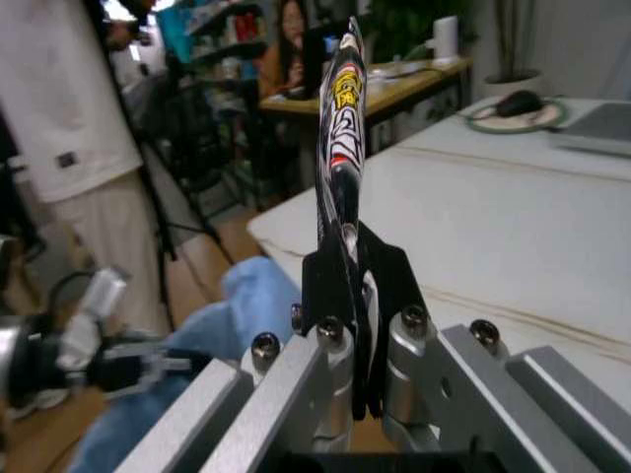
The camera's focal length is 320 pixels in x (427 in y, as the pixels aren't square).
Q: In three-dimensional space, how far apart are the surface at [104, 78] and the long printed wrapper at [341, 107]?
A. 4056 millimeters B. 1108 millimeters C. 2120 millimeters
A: B
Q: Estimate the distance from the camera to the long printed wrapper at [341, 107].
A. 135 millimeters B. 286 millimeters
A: A
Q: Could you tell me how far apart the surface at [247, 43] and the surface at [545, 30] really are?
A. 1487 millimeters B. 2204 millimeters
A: B
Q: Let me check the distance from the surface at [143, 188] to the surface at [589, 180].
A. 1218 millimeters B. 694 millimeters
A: A
